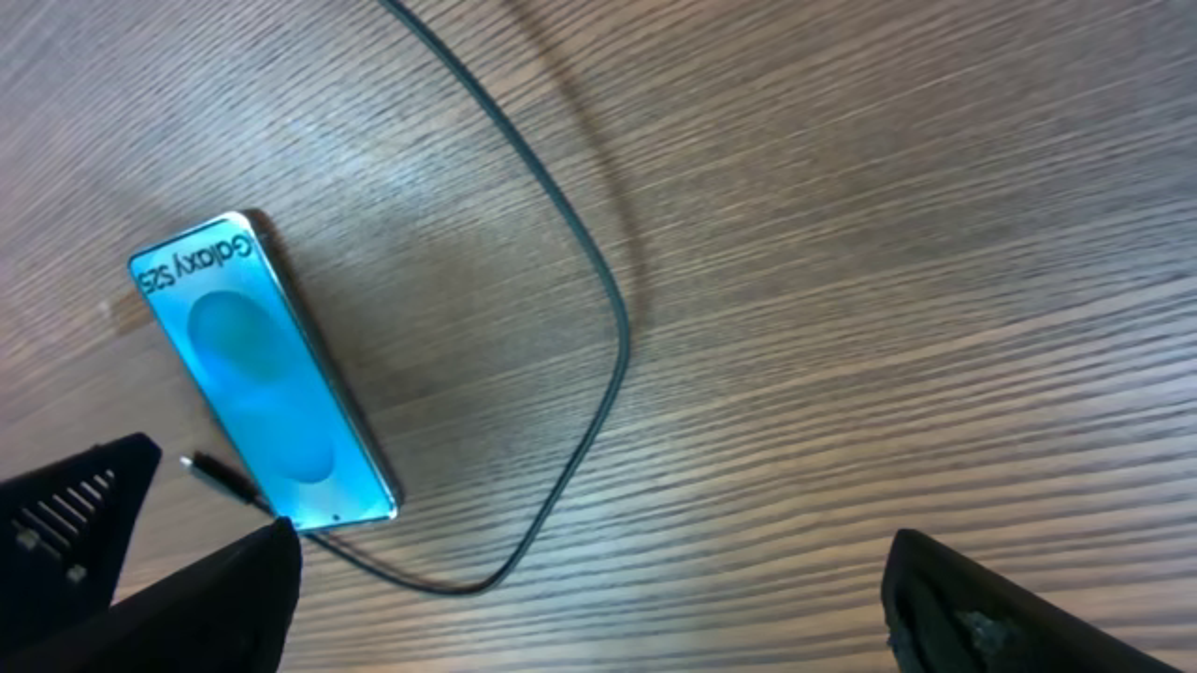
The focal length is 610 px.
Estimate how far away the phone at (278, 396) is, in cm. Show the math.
True size ≈ 14.3 cm
Edge pixels: (182, 234), (353, 522)
Size in the image = √((353 - 182)² + (522 - 234)²) = 335 px
Depth = focal length × true size / size in the image = 610 × 14.3 / 335 = 26.0 cm
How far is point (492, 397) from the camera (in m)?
0.240
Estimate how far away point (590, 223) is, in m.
0.202
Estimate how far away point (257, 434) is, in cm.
27.5
